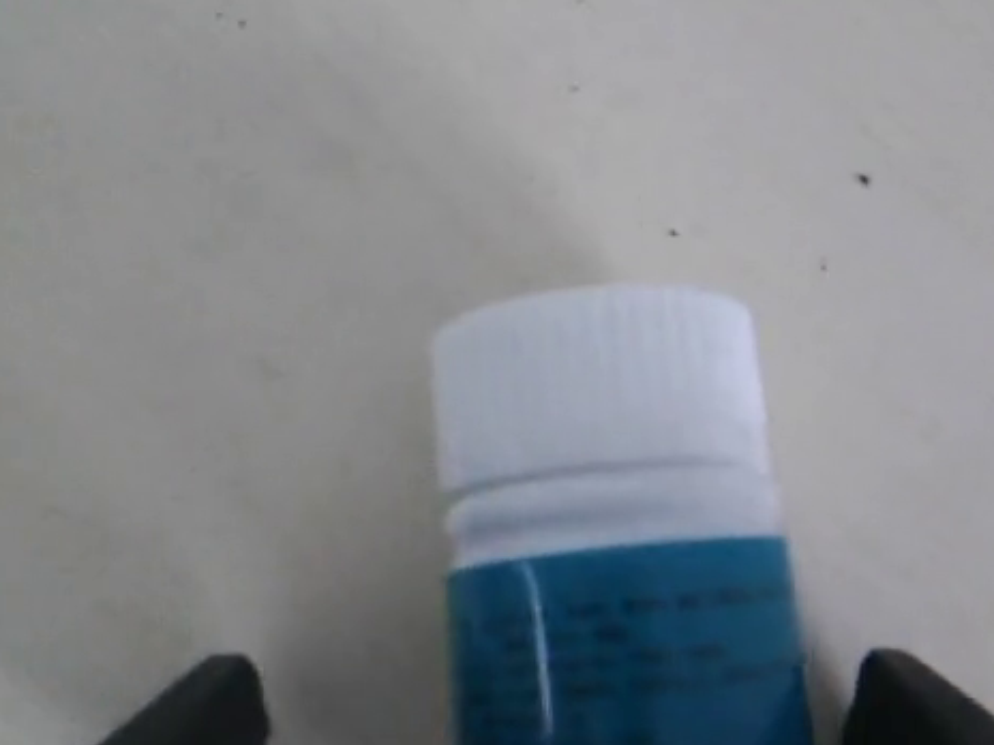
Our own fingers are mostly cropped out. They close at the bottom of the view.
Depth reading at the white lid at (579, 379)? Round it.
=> 4 in.
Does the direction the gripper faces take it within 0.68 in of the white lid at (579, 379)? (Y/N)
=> N.
